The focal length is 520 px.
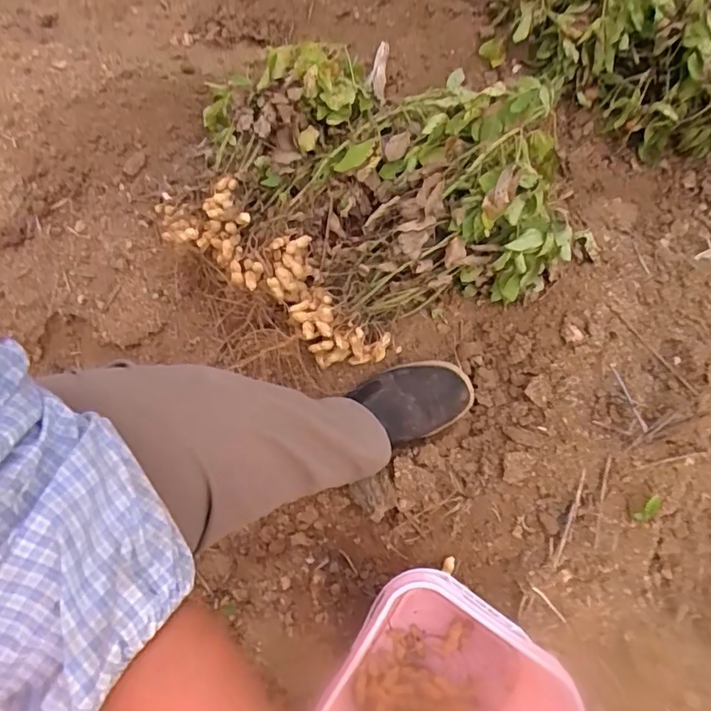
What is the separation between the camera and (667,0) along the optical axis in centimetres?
81.4

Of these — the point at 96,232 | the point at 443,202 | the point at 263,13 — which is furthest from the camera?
the point at 263,13

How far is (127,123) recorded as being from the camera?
0.830 meters

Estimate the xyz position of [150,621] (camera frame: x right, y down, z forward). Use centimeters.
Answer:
(-8.4, 10.9, 21.5)

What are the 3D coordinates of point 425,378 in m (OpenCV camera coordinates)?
(0.089, 0.029, 0.662)

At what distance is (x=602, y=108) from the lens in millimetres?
926

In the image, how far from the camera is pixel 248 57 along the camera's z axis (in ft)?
3.557

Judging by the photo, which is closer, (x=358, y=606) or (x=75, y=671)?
(x=75, y=671)

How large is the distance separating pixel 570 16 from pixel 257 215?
2.073 feet

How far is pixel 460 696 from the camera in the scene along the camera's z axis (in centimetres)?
64.1

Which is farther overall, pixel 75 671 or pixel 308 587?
pixel 308 587

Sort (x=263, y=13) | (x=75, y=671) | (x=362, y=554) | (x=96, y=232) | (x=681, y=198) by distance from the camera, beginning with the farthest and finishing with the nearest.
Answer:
(x=263, y=13)
(x=681, y=198)
(x=96, y=232)
(x=362, y=554)
(x=75, y=671)

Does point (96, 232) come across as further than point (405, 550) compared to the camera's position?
Yes

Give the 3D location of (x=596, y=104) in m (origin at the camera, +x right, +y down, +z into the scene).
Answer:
(0.427, -0.445, 0.926)

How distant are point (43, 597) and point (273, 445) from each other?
227 mm

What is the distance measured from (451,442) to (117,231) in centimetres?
58.3

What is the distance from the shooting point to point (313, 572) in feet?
2.319

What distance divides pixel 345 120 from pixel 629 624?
0.738 m

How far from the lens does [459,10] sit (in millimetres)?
982

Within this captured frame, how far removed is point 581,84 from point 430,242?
20.60 inches

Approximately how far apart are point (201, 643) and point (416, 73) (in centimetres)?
104.9

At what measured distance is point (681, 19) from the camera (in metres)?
0.809

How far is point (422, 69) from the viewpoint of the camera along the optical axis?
1016 millimetres
